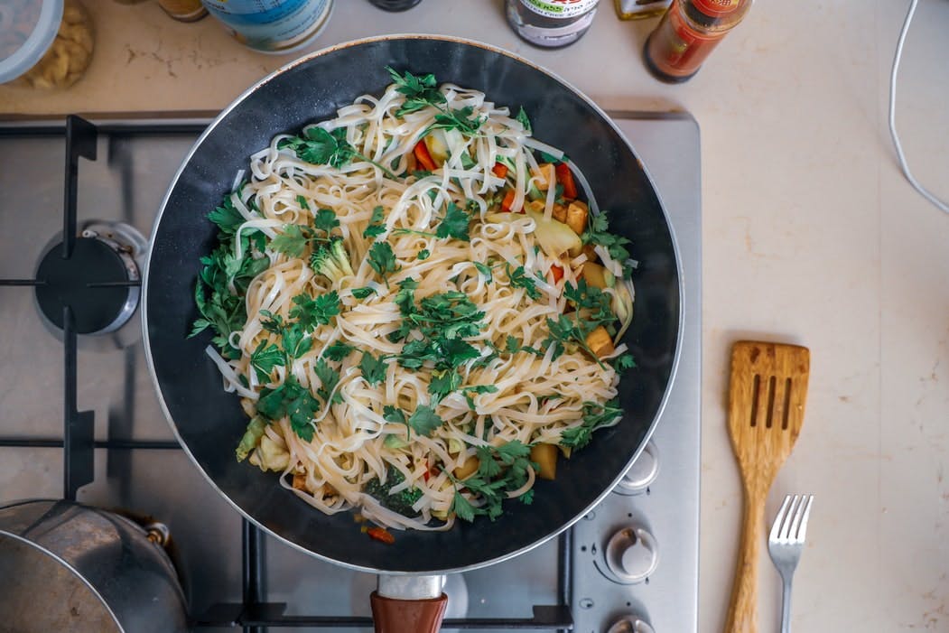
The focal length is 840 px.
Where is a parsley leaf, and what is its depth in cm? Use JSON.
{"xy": [591, 423], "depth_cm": 48.1}
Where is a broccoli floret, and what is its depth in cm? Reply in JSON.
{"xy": [396, 498], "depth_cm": 49.6}
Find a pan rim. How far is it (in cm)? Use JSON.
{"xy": [618, 135], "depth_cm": 46.4}
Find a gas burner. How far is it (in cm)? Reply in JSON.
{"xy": [92, 280], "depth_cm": 50.1}
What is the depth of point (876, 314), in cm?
55.5
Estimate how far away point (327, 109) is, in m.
0.503
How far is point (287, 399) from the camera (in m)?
0.485
